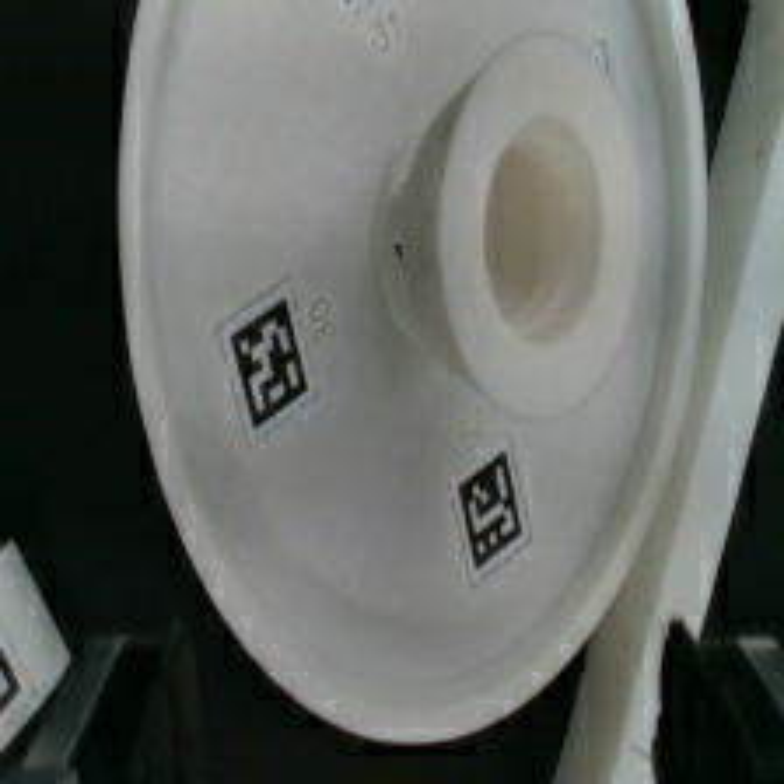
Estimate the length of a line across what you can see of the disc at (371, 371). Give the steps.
True span ~ 19.5 cm
Opposite edges: (138, 371), (687, 371)
Span in pixels = 687 - 138 = 549 px
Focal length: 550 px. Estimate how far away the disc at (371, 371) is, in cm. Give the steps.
Depth = focal length * true span / span in pixels = 550 * 19.5 / 549 = 19.5 cm
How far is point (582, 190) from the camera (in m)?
0.12
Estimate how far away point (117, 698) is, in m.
0.07
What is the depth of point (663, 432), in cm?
21.0
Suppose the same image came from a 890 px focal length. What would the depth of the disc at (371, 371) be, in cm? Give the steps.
Depth = focal length * true span / span in pixels = 890 * 19.5 / 549 = 31.6 cm
